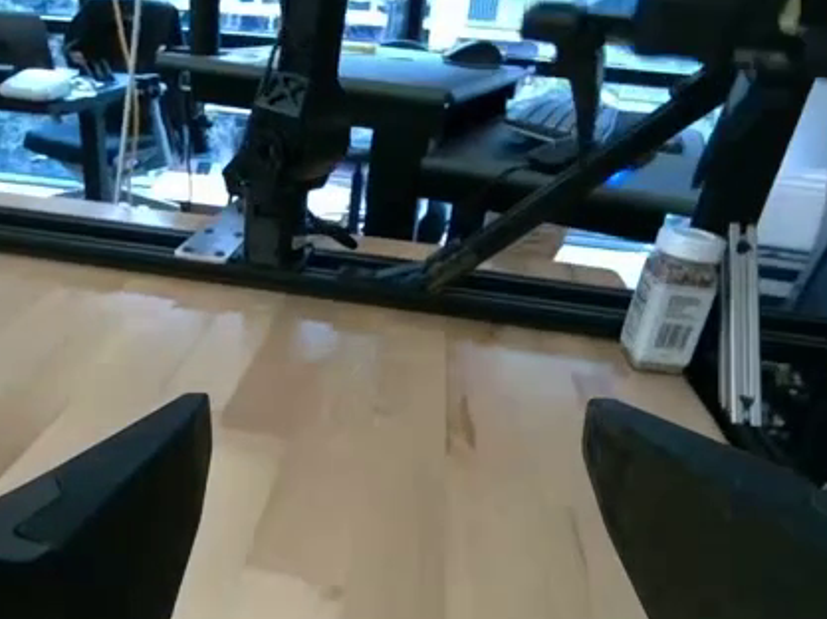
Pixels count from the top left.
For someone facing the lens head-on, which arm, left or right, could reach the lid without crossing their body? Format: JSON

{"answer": "left"}

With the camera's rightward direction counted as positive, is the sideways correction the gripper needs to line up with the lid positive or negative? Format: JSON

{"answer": "positive"}

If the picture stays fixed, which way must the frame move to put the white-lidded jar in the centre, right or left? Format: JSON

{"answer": "right"}

